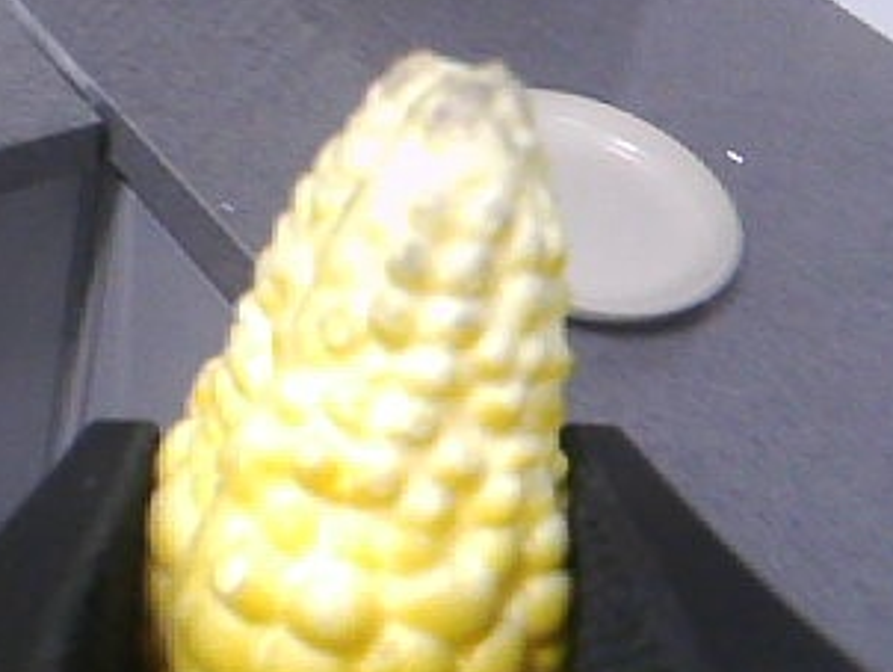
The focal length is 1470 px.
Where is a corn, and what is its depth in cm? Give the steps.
Position in the image: (356, 581)
Edge pixels: (156, 487), (562, 491)
Apparent size = √((562 - 156)² + (491 - 487)²) = 406 px
True size ≈ 3.0 cm
Distance = focal length × true size / apparent size = 1470 × 3.0 / 406 = 10.9 cm
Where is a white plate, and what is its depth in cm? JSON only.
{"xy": [652, 226], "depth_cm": 88.2}
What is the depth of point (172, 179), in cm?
84.7
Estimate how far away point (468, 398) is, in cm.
10.4
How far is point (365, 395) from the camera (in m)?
0.102
